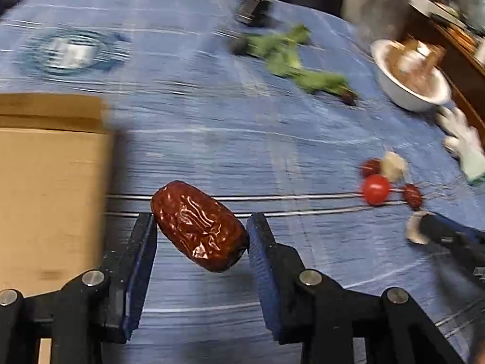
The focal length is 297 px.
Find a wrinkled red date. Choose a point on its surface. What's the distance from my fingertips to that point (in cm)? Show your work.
Where the fingertips would meet: at (201, 221), depth ≈ 13.1 cm
Wrinkled red date: at (199, 226), depth ≈ 11.1 cm
Ahead = object depth − fingertip depth = 11.1 − 13.1 = -2.0 cm
Right of the fingertips ≈ -0.1 cm
Down from the fingertips ≈ -0.3 cm
Total distance = √(ahead² + right² + down²) = √((-2.0)² + (-0.1)² + (-0.3)²) = 2.0 cm
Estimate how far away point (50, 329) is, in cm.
6.3
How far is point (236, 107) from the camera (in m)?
0.314
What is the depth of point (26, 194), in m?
0.198
